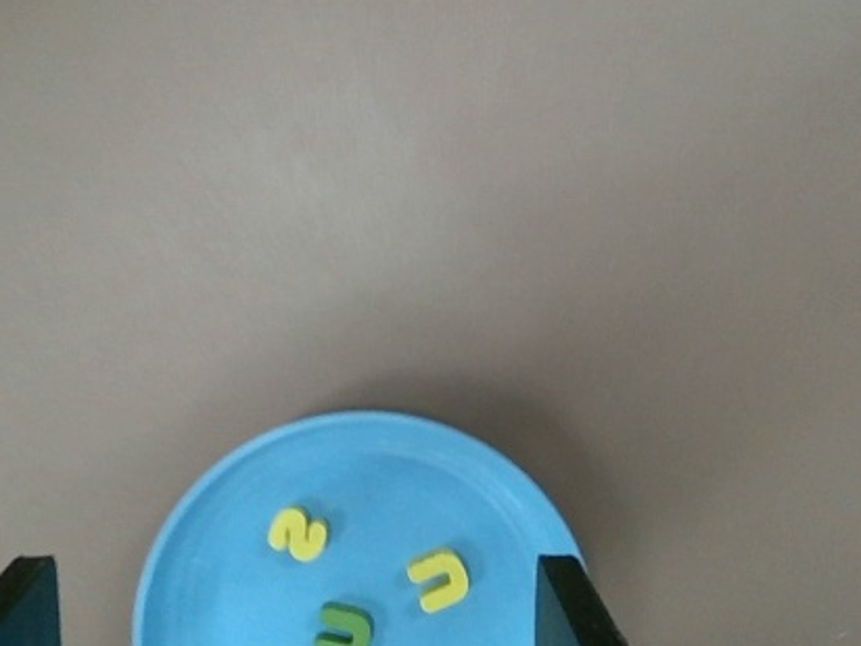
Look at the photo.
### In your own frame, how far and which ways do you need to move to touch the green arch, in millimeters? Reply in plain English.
Move 8 millimetres to the right, 120 millimetres down and 190 millimetres forward.

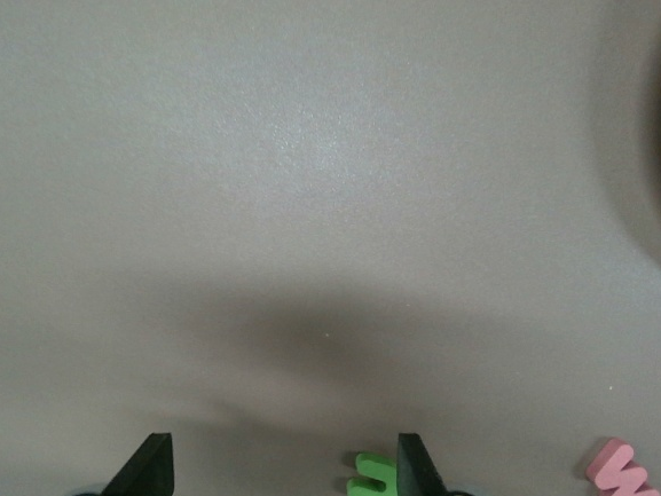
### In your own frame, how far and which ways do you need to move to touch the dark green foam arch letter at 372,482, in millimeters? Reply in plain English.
Move 40 millimetres to the right, 43 millimetres down and 52 millimetres forward.

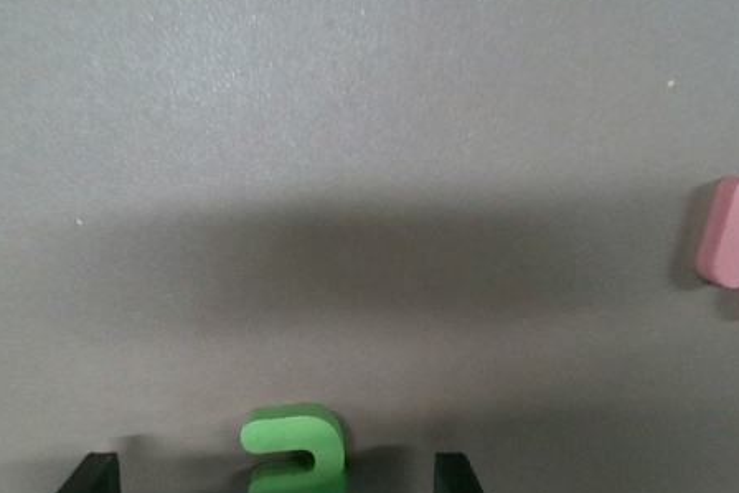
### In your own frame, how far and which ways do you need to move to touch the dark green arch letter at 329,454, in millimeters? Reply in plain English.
Move 13 millimetres to the right, 10 millimetres up and 10 millimetres back.

